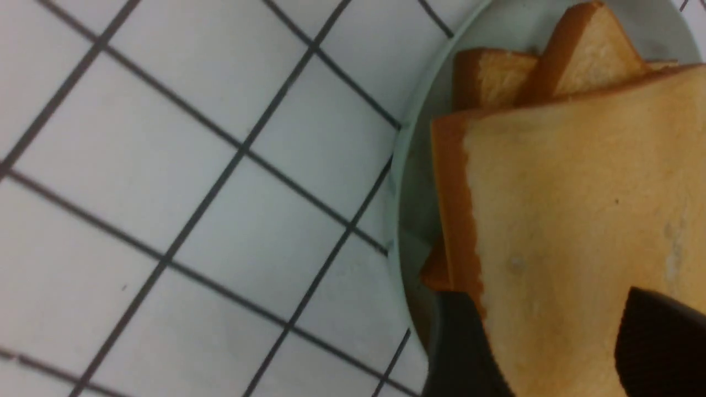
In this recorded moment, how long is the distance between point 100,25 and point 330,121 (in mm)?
73

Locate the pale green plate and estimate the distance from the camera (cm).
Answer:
(411, 220), 18.6 cm

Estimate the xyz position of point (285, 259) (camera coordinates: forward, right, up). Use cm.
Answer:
(17.0, -2.4, -1.9)

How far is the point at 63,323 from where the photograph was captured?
13.9 cm

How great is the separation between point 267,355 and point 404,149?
8.8cm

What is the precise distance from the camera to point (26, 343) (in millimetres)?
135

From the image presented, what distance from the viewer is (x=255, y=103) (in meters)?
0.157

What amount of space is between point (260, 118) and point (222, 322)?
67 mm

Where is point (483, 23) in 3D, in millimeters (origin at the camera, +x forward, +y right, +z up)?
(186, 48, 67)

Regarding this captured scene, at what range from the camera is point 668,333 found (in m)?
0.100

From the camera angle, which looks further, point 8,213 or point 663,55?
point 663,55

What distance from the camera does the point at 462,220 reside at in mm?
145

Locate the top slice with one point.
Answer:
[574, 209]

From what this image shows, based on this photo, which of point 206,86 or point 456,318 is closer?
point 456,318

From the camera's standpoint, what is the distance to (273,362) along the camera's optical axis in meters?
0.172

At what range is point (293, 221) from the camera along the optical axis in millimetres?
169

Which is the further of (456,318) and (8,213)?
(8,213)

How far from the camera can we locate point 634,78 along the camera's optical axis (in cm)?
18.8

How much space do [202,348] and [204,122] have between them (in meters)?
0.072
